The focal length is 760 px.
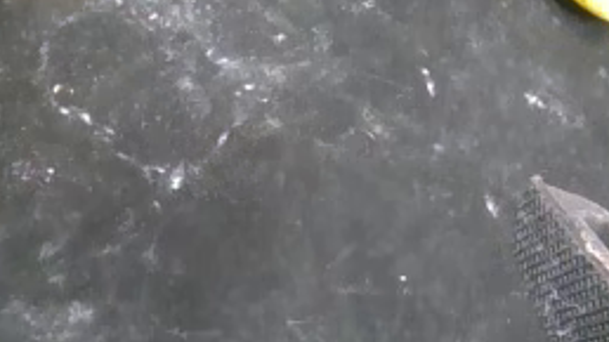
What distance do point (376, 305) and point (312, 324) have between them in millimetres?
23

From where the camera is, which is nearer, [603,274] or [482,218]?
[603,274]

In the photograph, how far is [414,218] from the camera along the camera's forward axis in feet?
0.88

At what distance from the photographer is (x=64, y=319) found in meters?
0.22

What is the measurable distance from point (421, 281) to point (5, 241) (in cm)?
13.5

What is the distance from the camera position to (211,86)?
26.4 centimetres

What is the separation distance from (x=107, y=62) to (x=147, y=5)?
0.03 metres

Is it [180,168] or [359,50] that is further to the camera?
[359,50]

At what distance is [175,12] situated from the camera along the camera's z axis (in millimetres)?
270

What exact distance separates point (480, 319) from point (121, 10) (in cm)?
16.0

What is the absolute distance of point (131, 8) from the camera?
0.27 metres

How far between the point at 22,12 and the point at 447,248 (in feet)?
0.54

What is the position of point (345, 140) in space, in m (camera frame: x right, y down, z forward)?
(0.013, -0.010, 0.272)

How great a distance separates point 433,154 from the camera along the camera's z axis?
281 mm

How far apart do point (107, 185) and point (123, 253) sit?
23 mm

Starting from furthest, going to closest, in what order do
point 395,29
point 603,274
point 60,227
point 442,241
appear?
point 395,29, point 442,241, point 60,227, point 603,274

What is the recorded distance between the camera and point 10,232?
222mm

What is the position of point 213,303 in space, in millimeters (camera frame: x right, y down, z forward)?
(-29, 41, 234)

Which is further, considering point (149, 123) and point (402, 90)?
point (402, 90)

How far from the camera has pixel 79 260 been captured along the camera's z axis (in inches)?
8.87

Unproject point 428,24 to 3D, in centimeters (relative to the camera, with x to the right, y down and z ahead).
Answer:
(4.4, -5.4, 30.3)

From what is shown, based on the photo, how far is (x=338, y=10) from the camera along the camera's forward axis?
0.29 meters

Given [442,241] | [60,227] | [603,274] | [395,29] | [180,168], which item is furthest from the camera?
[395,29]
